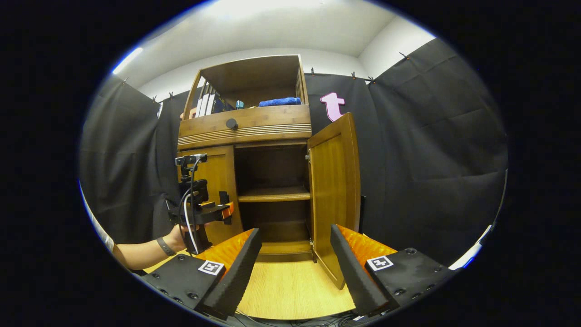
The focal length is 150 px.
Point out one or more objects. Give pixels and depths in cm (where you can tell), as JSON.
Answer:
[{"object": "shoe cabinet", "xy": [254, 136], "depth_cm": 53.8}, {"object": "shelf", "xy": [274, 195], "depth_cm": 61.9}, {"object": "pale wood floor", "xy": [295, 290]}]

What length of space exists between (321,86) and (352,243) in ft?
4.825

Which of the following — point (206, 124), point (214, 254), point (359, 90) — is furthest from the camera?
point (359, 90)

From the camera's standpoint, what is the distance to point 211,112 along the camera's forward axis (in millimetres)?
650

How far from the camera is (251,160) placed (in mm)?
967

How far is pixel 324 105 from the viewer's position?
3.748 ft

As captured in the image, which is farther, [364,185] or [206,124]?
[364,185]

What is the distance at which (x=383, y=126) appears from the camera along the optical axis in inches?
44.70

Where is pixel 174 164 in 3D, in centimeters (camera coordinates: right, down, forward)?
(-108.8, -3.1, 102.7)

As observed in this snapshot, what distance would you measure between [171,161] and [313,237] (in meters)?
1.375

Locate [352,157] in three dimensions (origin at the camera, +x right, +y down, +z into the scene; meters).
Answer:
(0.116, -0.021, 0.262)

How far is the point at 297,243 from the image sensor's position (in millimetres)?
751

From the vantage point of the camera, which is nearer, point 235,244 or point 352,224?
point 235,244

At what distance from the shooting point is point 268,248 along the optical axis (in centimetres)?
69.5

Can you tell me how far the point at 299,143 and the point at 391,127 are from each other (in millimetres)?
1033

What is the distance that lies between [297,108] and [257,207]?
0.809 meters

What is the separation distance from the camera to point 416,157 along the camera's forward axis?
0.828 metres

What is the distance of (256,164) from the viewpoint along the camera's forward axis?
0.974m
